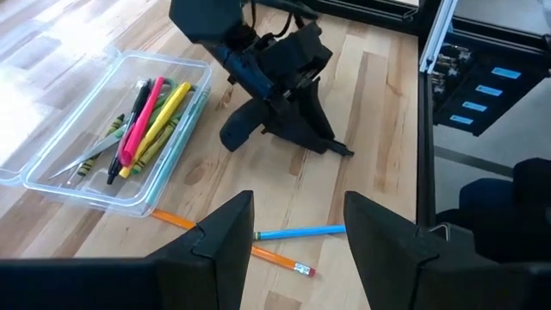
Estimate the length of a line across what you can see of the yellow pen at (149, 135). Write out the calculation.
Actual span: about 14.3 cm
Edges: (121, 177), (187, 82)
Span in the image = sqrt((187 - 121)^2 + (177 - 82)^2) = 116 px
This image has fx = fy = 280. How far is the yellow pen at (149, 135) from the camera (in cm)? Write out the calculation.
Distance from the camera = focal length * actual span / span in the image = 280 * 14.3 / 116 = 34.5 cm
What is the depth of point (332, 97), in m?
0.402
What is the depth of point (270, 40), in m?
0.292
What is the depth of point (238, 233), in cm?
8.0
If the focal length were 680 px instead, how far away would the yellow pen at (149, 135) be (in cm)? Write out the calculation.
Distance from the camera = focal length * actual span / span in the image = 680 * 14.3 / 116 = 83.8 cm
